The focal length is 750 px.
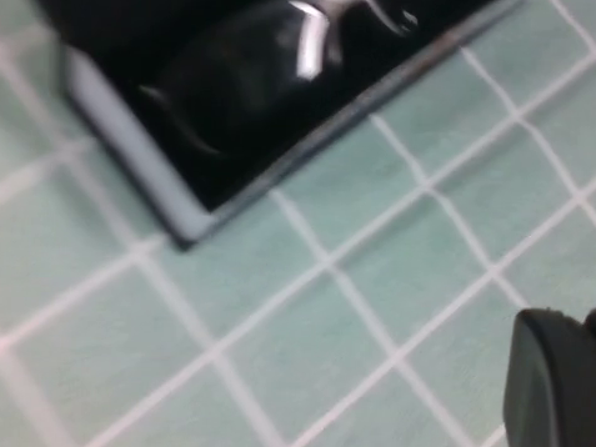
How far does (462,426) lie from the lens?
0.827 ft

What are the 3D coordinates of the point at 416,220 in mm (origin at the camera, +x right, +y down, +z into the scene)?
(42, -1, 267)

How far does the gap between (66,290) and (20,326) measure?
1.7 cm

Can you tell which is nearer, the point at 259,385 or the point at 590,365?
the point at 590,365

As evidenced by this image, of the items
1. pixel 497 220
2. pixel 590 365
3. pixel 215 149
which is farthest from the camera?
pixel 497 220

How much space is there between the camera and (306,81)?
22.5 cm

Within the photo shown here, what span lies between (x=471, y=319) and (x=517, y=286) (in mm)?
22

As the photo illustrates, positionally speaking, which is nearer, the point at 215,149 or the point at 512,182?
the point at 215,149

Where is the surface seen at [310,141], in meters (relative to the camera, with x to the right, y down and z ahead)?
(0.004, -0.025, 0.232)

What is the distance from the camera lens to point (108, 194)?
0.242 meters

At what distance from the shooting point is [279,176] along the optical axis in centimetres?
25.8

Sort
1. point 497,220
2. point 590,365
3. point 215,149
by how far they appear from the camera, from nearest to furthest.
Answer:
1. point 590,365
2. point 215,149
3. point 497,220

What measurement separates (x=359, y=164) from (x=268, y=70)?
0.196 feet

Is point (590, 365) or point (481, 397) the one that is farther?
point (481, 397)

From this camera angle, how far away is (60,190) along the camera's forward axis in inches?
9.40

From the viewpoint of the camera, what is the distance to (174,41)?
0.218 m

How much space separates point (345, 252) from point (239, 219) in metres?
0.038

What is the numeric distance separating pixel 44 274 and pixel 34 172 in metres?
0.033

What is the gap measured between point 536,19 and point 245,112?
0.146m

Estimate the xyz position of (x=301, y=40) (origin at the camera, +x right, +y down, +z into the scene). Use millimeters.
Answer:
(1, -55, 226)

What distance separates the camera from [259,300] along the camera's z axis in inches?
9.66

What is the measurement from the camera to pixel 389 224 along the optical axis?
0.264 meters

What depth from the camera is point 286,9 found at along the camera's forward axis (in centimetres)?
22.7
